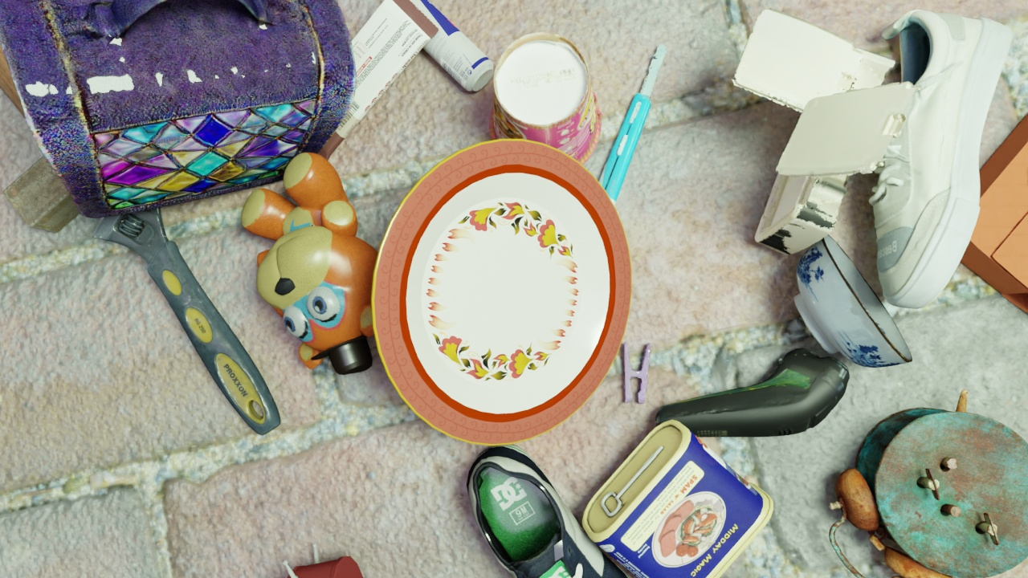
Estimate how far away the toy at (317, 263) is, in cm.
59.4
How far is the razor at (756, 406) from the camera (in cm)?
58.6
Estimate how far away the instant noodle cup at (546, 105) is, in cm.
58.2
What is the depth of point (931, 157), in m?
0.526
